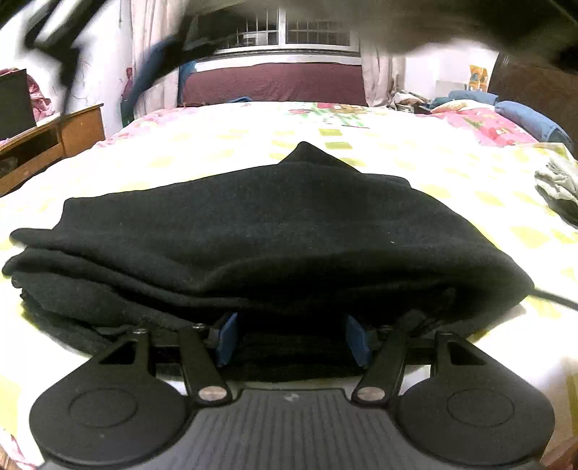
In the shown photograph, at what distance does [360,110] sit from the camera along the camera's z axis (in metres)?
1.037

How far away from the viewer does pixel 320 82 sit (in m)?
1.896

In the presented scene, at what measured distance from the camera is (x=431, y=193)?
0.335 metres

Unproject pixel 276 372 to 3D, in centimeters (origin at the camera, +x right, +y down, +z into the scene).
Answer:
(-0.7, 6.2, 12.9)

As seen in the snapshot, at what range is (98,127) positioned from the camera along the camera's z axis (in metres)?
1.143

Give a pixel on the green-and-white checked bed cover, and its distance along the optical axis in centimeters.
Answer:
(451, 173), 42.5 centimeters

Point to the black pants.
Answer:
(282, 224)

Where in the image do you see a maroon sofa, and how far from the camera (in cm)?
(274, 83), 191.1 cm

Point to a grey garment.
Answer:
[557,188]

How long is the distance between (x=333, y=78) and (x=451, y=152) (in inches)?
67.82

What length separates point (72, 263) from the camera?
0.455 feet

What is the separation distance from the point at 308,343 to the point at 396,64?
2.524 meters

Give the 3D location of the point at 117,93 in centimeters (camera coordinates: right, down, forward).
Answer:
(-153.4, -140.6, 174.3)

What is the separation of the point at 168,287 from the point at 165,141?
49.6cm

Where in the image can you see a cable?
(556, 298)

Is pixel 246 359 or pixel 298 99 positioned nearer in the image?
pixel 246 359

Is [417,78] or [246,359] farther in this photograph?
[417,78]

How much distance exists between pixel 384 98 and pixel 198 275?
233.8 cm

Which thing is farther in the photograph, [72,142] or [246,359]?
[72,142]

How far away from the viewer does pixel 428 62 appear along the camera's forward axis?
5.772 ft

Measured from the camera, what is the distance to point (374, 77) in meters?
1.817

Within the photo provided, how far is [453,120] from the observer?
0.872 m
